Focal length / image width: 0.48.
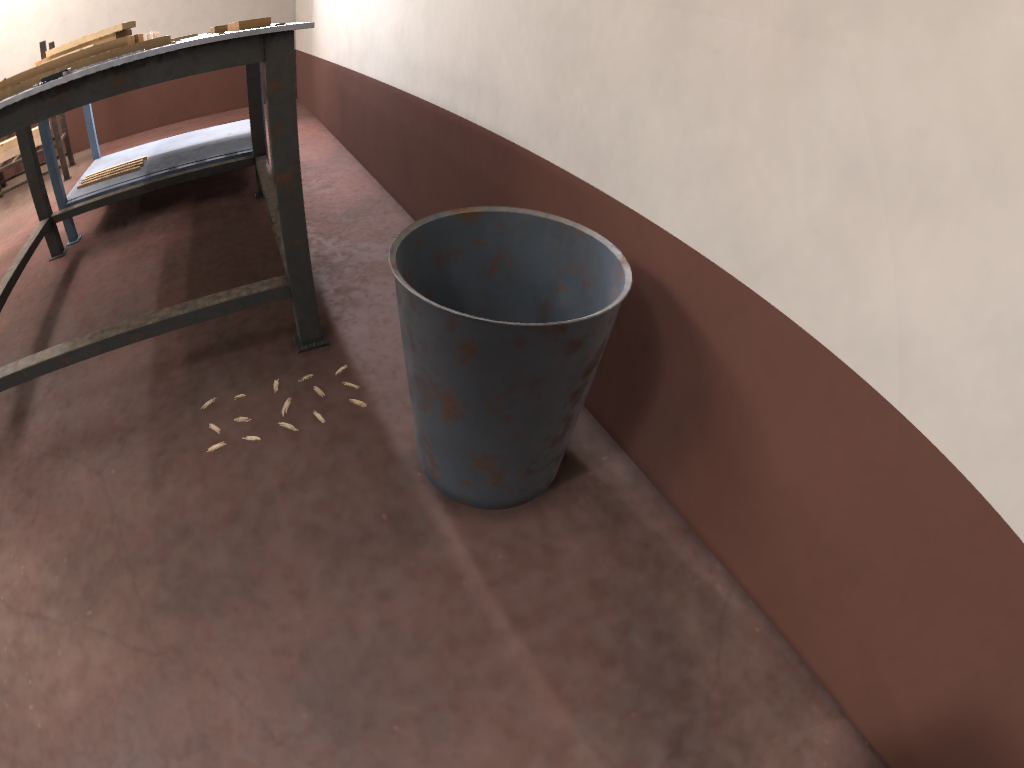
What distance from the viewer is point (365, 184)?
6.946ft

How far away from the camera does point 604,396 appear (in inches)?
42.90

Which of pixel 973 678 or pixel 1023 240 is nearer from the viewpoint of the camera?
pixel 1023 240

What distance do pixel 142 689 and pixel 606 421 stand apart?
1.095 m

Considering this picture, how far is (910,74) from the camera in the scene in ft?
1.151

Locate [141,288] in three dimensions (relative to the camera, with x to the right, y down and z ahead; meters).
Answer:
(-1.302, -0.336, 1.370)

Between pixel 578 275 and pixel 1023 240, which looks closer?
pixel 1023 240

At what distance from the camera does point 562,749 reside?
609mm

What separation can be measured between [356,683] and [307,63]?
4.144 metres

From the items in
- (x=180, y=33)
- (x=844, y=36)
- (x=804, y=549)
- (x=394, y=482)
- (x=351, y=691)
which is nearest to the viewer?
(x=844, y=36)

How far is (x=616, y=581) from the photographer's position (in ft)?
2.761

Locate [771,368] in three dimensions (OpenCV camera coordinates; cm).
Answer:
(39.5, -2.4, 68.0)

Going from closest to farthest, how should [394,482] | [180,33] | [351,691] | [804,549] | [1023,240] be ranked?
1. [1023,240]
2. [351,691]
3. [804,549]
4. [394,482]
5. [180,33]

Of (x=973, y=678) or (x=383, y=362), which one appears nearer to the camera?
(x=973, y=678)

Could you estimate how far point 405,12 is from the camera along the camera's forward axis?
140.0 centimetres

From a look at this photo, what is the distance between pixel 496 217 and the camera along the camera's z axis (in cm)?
86.7

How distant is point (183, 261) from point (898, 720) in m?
2.372

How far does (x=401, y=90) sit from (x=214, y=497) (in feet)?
5.103

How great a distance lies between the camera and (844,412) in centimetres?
58.1

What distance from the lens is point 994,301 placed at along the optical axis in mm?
355

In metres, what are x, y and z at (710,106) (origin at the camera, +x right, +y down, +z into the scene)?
(0.299, -0.418, 0.620)

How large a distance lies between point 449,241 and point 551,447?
0.409 m

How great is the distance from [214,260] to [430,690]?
5.200ft
